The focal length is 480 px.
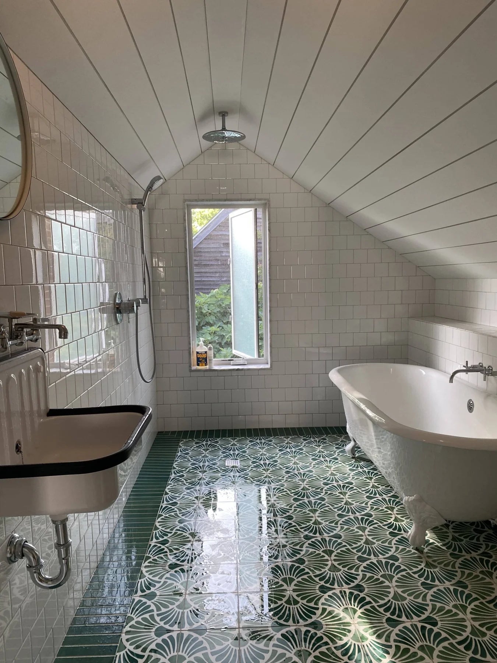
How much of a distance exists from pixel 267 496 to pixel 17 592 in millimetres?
1899

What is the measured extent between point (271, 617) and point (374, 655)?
447mm

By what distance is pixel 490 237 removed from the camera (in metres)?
2.75

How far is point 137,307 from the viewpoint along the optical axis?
3439mm

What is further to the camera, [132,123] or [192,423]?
[192,423]

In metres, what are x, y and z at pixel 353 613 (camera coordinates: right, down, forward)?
(0.46, 1.23, 2.11)

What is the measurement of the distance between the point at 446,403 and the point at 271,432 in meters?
1.64

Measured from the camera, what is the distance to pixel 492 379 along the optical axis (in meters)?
3.02

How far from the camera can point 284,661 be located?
1856 millimetres

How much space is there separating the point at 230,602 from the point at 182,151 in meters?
3.16

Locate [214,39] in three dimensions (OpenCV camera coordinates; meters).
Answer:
(-0.17, -1.40, 2.31)

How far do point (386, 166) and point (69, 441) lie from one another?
2.20m

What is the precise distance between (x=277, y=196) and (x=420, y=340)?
1810mm

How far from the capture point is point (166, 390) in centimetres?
452

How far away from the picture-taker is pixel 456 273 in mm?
3891

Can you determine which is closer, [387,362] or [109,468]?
[109,468]

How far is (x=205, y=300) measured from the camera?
466cm

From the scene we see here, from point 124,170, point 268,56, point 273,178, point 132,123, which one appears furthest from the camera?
point 273,178

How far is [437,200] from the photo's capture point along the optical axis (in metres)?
2.75

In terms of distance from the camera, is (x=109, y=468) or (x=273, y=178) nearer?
(x=109, y=468)

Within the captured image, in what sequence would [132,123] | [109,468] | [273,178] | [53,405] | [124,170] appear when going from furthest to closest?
[273,178]
[124,170]
[132,123]
[53,405]
[109,468]

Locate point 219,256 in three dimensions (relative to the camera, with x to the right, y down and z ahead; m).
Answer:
(-0.28, -0.72, 4.61)

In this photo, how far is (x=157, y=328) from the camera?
14.6ft
